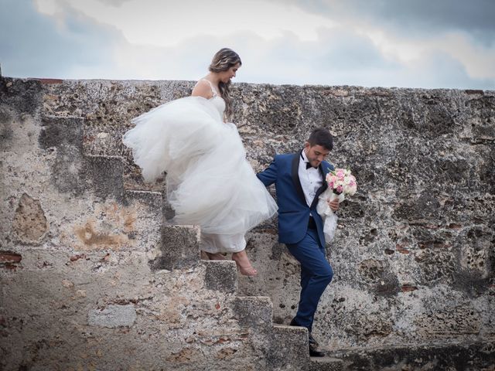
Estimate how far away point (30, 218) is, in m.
5.30
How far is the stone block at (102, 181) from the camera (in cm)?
538.3
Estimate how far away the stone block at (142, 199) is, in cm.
546.5
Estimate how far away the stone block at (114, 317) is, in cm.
540.2
